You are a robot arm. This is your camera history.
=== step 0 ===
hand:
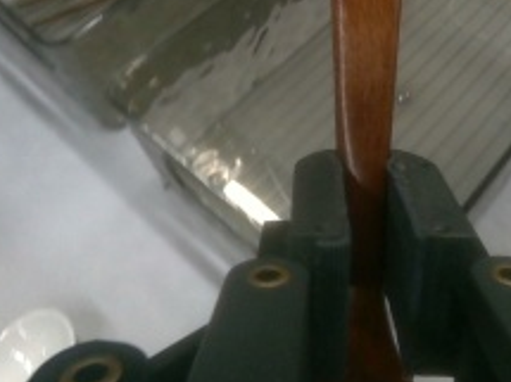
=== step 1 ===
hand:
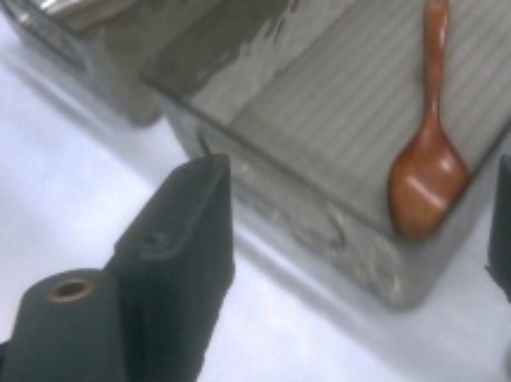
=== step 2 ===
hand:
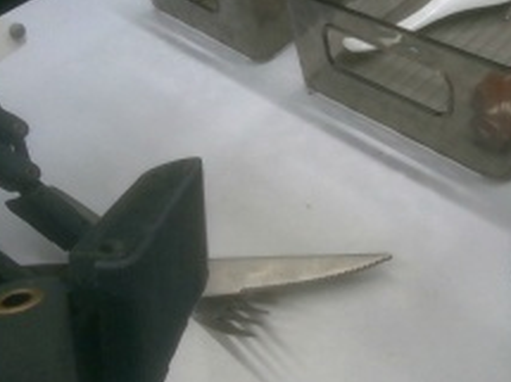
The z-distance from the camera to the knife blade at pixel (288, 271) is 243 millimeters.
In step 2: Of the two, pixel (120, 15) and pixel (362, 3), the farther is pixel (120, 15).
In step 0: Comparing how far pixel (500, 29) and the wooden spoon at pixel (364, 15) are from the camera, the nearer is the wooden spoon at pixel (364, 15).
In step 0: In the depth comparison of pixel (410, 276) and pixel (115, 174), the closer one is pixel (410, 276).
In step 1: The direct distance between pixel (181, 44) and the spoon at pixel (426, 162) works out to 134 millimeters.
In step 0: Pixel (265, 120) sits 301 millimeters from the camera.
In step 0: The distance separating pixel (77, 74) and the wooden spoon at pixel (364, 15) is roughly 222 millimeters.
